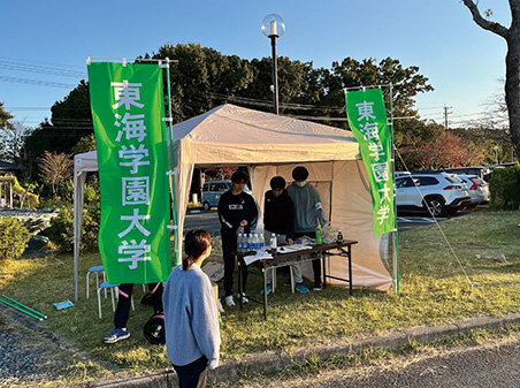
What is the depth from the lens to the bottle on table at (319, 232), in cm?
501.2
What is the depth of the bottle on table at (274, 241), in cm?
457.0
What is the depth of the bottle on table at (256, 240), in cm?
460.2
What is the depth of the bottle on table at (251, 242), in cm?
459.8
